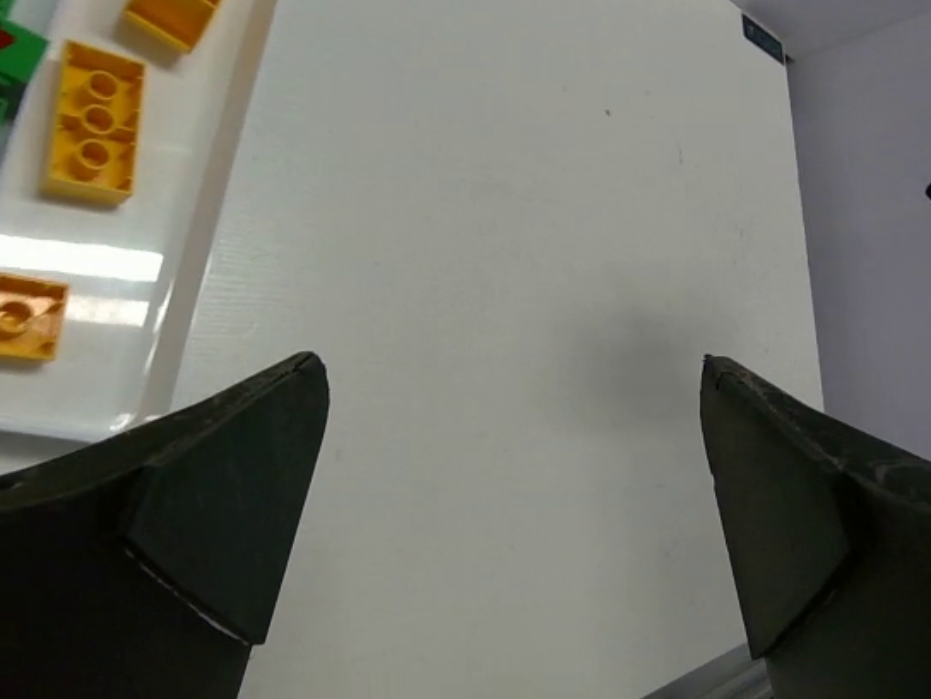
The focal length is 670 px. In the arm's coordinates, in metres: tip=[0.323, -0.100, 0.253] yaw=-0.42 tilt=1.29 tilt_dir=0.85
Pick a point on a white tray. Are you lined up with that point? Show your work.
White tray: pixel (130, 261)
Spot straight below the gripper: (160, 425)
Gap right in the picture ~ -0.025 m
Gap up in the picture ~ 0.074 m
Picture right, in the arm's axes = (cos(yaw), sin(yaw)) = (cos(-0.42), sin(-0.42)) = (0.913, -0.408)
Picture up, in the arm's axes = (-sin(yaw), cos(yaw)) = (0.408, 0.913)
Move = gap right * picture right + gap up * picture up = -0.025 * (0.913, -0.408) + 0.074 * (0.408, 0.913) = (0.007, 0.078) m
New position = tip + move = (0.323, -0.100) + (0.007, 0.078) = (0.330, -0.022) m
Distance to move = sqrt(0.007**2 + 0.078**2) = 0.078 m
Lined up (within 0.02 m)? 0.078 >= 0.02, so no
